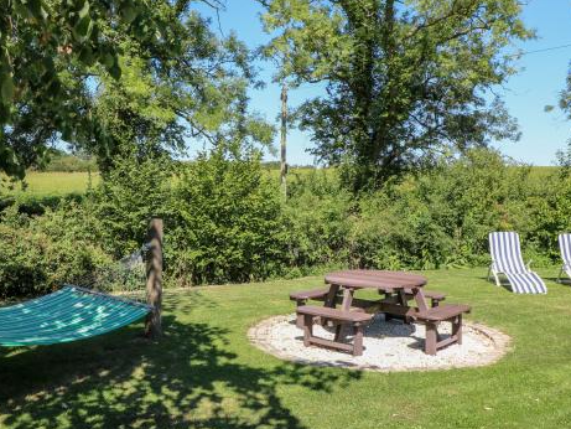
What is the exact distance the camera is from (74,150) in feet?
57.9

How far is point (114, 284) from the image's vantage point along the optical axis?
28.0 ft

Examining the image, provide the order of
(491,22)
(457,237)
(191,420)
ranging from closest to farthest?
1. (191,420)
2. (457,237)
3. (491,22)

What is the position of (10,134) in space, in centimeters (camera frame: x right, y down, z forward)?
(-722, -210, 1475)

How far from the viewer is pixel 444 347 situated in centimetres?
684

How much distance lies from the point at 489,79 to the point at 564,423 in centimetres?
1749

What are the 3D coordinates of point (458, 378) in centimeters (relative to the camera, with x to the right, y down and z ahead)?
(165, 157, 571)

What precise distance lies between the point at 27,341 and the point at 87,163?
1674cm

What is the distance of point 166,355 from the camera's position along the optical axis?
242 inches

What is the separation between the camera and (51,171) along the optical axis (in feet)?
70.1

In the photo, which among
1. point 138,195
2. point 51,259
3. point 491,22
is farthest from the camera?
point 491,22

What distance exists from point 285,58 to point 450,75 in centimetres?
551

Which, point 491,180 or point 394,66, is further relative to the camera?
point 394,66

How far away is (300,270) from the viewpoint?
12.3 m

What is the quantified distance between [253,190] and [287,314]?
151 inches

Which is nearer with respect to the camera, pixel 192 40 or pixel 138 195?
pixel 138 195

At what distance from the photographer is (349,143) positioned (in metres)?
21.1

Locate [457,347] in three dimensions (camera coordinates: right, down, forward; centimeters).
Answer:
(198, 154, 689)

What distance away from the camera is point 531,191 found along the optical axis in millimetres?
14245

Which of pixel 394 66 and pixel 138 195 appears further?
pixel 394 66

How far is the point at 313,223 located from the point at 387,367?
6.42 metres

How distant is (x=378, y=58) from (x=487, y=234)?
28.4 ft

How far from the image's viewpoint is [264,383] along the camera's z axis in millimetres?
5391
